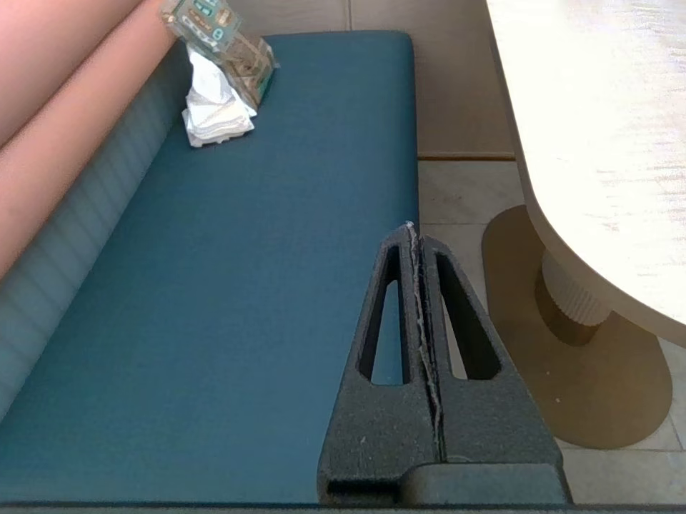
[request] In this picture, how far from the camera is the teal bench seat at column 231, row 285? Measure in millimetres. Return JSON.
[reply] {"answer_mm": 736}
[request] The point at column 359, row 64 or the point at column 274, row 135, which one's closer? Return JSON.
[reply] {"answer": "point at column 274, row 135"}
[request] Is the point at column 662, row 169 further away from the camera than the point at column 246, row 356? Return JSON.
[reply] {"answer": false}
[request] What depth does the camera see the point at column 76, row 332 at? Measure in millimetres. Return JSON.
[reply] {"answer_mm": 707}
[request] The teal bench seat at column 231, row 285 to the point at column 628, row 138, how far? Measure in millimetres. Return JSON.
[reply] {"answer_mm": 564}
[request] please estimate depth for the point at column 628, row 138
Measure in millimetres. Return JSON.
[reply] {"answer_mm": 411}
